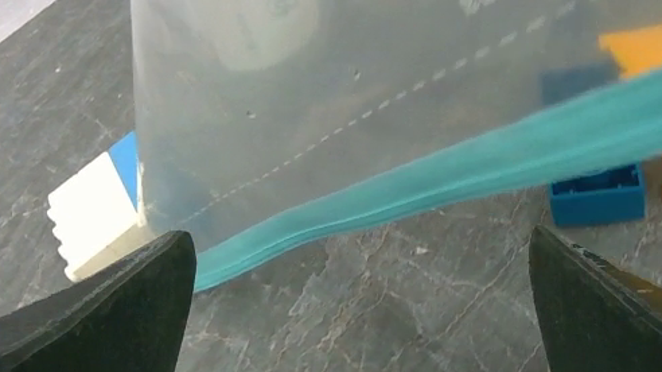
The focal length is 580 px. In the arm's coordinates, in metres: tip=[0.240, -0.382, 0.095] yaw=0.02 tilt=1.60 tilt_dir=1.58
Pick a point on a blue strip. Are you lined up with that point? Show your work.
Blue strip: pixel (123, 152)
Going straight down, the gripper lands at: (440, 367)
Offset right in the image ≈ -0.149 m
Offset up in the image ≈ 0.122 m
Image right, in the arm's axes = (cos(yaw), sin(yaw)) = (cos(0.02), sin(0.02)) = (1.000, 0.020)
Image up, in the arm's axes = (-sin(yaw), cos(yaw)) = (-0.020, 1.000)
Move = offset right * image right + offset up * image up = -0.149 * (1.000, 0.020) + 0.122 * (-0.020, 1.000) = (-0.151, 0.119) m
New position = tip + move = (0.240, -0.382) + (-0.151, 0.119) = (0.089, -0.263) m
Length of the move = sqrt((-0.151)^2 + 0.119^2) = 0.192 m
Lined up (within 0.02 m)? 0.192 >= 0.02, so no
